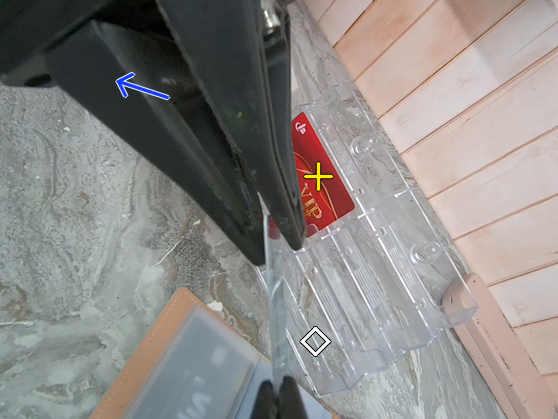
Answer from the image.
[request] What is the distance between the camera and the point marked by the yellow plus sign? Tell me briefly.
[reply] It's roughly 288 millimeters from the lens.
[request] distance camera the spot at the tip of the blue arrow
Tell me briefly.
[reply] The spot at the tip of the blue arrow sits about 92 millimeters away.
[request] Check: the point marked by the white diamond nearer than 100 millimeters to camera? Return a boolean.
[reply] false
